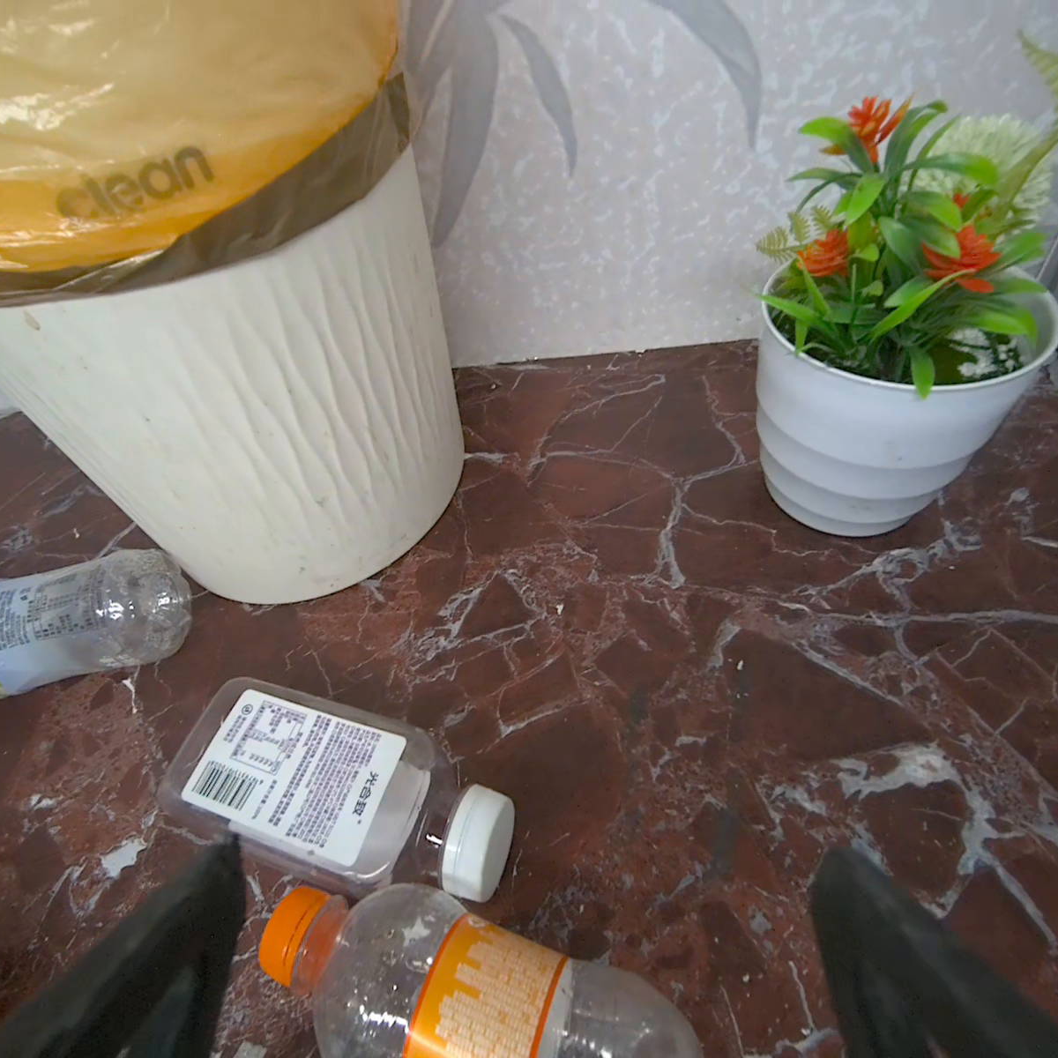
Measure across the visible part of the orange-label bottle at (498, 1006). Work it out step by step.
Physical size ≈ 4.1 cm
Opposite edges: (425, 982), (546, 1022)
Size in the image = √((546 − 425)² + (1022 − 982)²) = 127 px
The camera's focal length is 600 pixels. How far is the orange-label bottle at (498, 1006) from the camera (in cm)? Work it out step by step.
Depth = focal length × physical size / size in the image = 600 × 4.1 / 127 = 19.4 cm
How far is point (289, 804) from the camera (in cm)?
26.1
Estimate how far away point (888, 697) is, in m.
0.29
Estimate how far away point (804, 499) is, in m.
0.34
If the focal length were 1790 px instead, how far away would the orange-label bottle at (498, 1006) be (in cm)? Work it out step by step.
Depth = focal length × physical size / size in the image = 1790 × 4.1 / 127 = 57.8 cm
